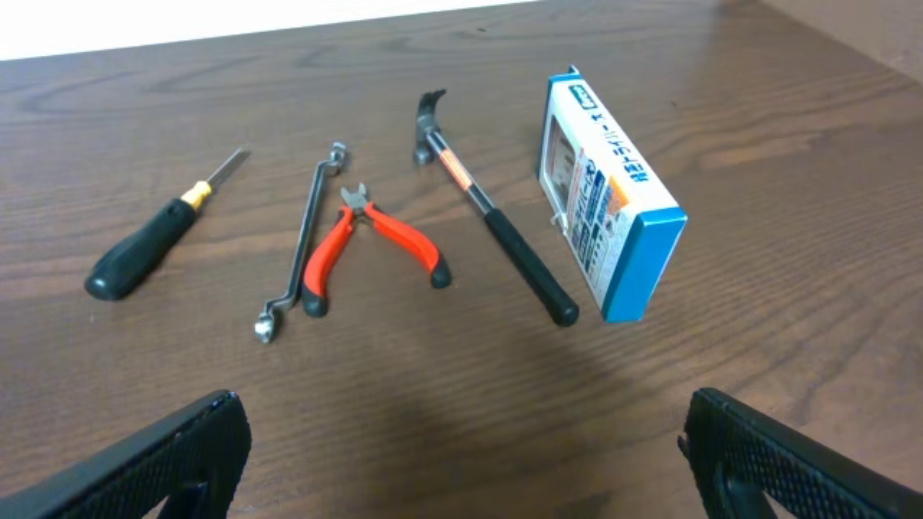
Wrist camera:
Counting everything to the gripper's left as seen by the camera, is the pliers seen at x=356, y=209 one of the things counted?
yes
Hooking the small box seen at x=620, y=216 and towing it leftward across the picture would take it which way, away from the centre or toward the centre?
toward the centre
